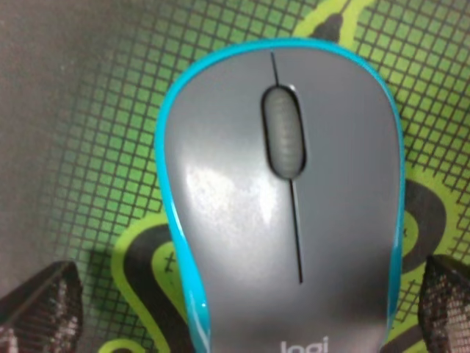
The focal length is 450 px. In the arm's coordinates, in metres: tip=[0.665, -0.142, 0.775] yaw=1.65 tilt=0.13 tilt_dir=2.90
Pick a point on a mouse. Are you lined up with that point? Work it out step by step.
Mouse: at (283, 213)
Going straight down, the gripper lands at: (245, 288)
Error right in the picture ≈ 0.005 m
Error up in the picture ≈ 0.028 m
Picture right, in the arm's axes = (cos(yaw), sin(yaw)) = (cos(1.65), sin(1.65)) = (-0.079, 0.997)
Picture up, in the arm's axes = (-sin(yaw), cos(yaw)) = (-0.997, -0.079)
Move = error right × picture right + error up × picture up = 0.005 × (-0.079, 0.997) + 0.028 × (-0.997, -0.079) = (-0.028, 0.003) m
Target = tip + move = (0.665, -0.142) + (-0.028, 0.003) = (0.637, -0.139) m
Length of the move = √((-0.028)² + 0.003²) = 0.028 m
Lined up (within 0.02 m)? 0.028 ≥ 0.02, so no
